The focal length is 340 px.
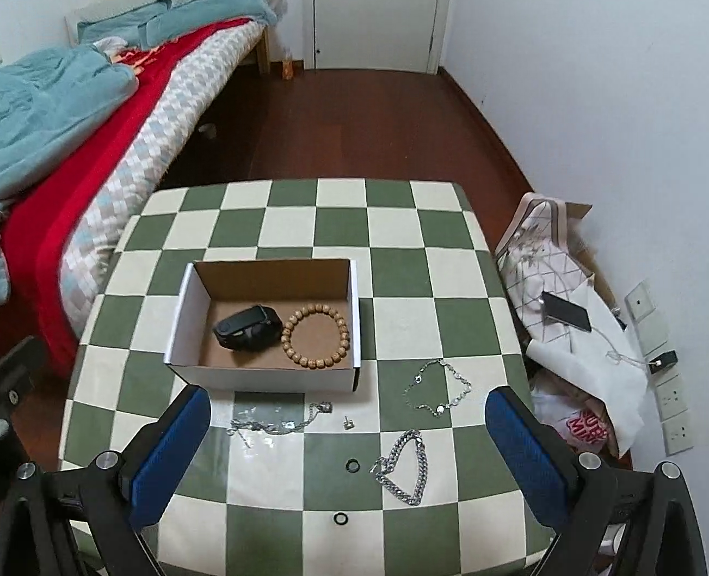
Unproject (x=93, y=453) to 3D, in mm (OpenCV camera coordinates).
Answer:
(-284, 180, 250)

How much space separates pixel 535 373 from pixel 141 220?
919 millimetres

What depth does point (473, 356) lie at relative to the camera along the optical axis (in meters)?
0.348

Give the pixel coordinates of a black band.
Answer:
(244, 332)

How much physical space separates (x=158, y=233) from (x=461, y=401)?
459mm

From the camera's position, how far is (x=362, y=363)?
33.9 cm

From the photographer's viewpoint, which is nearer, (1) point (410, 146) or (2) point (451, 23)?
(1) point (410, 146)

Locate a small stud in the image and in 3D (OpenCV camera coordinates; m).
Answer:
(348,421), at (-0.005, 0.127, 0.302)

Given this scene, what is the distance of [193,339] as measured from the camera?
0.315 metres

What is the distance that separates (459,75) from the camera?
63.80 inches

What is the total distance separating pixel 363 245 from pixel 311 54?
200.3 cm

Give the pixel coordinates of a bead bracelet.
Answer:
(315, 335)

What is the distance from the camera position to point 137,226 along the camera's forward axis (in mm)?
438

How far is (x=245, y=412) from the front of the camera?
302mm

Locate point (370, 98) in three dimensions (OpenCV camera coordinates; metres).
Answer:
(0.090, -1.025, 1.612)

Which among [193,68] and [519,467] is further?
[193,68]

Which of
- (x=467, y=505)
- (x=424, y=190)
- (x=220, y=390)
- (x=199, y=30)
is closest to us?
(x=467, y=505)

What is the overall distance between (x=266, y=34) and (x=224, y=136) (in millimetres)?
892

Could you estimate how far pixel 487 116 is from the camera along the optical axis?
55.00 inches

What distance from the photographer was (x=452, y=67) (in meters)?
1.703
